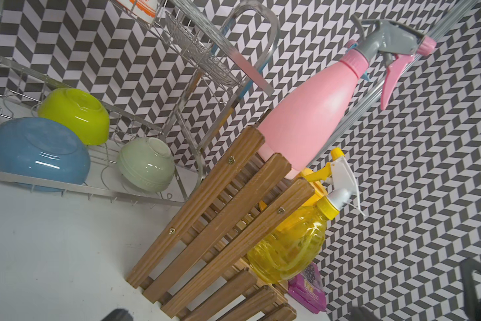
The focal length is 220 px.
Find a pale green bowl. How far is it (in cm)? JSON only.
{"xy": [146, 164], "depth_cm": 41.4}
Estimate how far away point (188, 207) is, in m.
0.273
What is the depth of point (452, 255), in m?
0.589
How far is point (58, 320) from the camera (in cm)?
26.6
